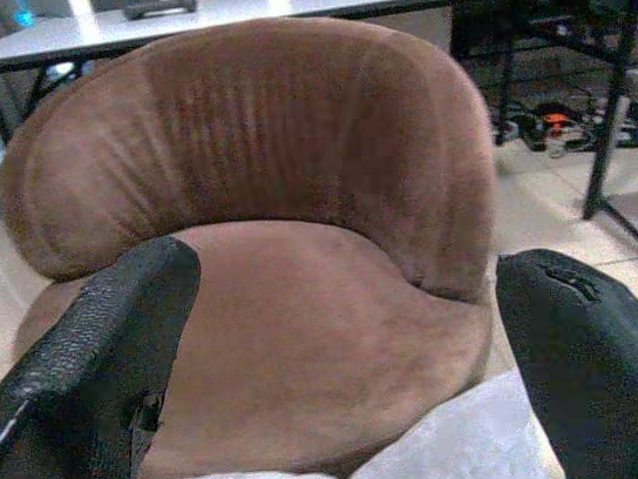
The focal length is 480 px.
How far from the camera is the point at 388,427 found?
59.2 cm

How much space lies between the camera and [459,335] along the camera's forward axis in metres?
0.692

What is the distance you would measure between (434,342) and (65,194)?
26.60 inches

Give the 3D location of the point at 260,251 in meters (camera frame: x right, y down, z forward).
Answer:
(-0.104, 0.022, 0.856)

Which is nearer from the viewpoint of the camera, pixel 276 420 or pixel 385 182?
pixel 276 420

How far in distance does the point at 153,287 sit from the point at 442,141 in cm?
65.2

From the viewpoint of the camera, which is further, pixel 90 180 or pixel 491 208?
pixel 90 180

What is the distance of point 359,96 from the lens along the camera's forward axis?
32.61 inches

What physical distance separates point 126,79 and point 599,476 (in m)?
1.007

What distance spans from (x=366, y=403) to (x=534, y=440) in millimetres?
206

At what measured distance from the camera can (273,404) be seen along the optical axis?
23.41 inches

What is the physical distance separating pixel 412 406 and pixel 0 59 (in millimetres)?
1099

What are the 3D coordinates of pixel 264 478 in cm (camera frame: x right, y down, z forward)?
(-6.2, 26.9, 54.4)

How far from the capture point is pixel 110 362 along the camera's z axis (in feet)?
0.214

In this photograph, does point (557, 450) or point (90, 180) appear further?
point (90, 180)

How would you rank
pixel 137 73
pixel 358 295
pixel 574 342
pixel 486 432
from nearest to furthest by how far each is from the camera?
pixel 574 342, pixel 486 432, pixel 358 295, pixel 137 73

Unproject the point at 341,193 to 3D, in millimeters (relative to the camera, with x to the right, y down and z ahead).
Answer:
(41, -86, 899)

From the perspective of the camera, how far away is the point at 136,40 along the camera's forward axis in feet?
3.381

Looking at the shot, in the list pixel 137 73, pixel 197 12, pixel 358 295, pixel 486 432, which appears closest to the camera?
pixel 486 432

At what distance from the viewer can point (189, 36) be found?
0.946 m

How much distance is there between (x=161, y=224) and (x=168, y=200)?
0.054 metres

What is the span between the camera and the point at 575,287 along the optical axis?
83 mm

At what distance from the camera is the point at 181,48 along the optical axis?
937 millimetres
